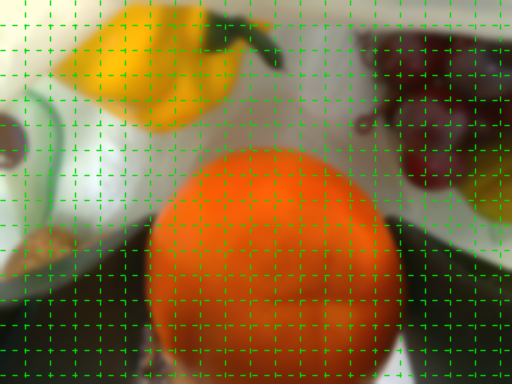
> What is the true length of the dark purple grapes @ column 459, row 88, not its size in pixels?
About 19 mm
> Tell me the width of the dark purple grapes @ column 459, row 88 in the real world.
About 12 mm
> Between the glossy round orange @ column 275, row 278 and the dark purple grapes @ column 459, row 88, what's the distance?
About 73 mm
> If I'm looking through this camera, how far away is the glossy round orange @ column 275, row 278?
About 96 mm
